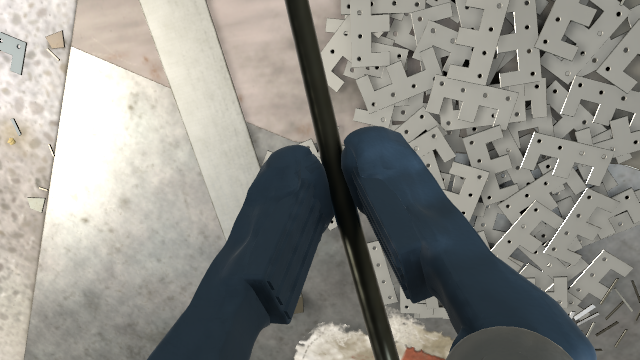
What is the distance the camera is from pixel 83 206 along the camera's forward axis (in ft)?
2.301

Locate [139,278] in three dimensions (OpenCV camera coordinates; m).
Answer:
(-0.280, 0.153, 0.725)

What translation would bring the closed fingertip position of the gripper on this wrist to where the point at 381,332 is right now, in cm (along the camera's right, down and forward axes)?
(1.0, 4.0, -0.7)

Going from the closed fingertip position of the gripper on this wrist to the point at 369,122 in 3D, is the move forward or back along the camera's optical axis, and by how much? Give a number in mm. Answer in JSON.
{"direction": "forward", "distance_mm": 474}

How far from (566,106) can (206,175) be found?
47.2 cm

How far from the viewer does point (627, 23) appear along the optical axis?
0.534 metres

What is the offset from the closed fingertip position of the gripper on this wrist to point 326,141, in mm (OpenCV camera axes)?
(-3, -7, -7)

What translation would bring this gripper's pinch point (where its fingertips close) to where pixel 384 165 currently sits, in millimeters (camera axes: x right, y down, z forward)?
(9, -1, -20)

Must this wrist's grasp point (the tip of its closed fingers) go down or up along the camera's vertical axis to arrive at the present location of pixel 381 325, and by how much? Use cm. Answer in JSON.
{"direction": "down", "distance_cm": 3.9}

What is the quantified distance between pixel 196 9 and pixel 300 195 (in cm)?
55.4

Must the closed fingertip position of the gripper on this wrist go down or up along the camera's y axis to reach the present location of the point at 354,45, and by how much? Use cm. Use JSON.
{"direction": "up", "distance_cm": 16.1}

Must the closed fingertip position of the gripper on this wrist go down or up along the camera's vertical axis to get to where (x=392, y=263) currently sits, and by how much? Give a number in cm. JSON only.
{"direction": "down", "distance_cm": 1.9}

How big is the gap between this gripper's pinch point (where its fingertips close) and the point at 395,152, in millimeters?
22

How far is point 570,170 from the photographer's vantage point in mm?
578

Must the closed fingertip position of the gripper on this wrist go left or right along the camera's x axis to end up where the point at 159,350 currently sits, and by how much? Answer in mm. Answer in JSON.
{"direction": "left", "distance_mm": 34}

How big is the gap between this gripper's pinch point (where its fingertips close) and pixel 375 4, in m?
0.482

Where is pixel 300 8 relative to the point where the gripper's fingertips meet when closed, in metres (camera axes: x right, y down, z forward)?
(-0.010, -0.040, -0.007)

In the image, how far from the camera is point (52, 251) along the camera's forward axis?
732 mm

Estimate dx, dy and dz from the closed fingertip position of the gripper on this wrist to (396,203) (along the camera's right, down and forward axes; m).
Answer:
(0.011, 0.007, -0.029)

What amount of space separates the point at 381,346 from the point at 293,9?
87 mm
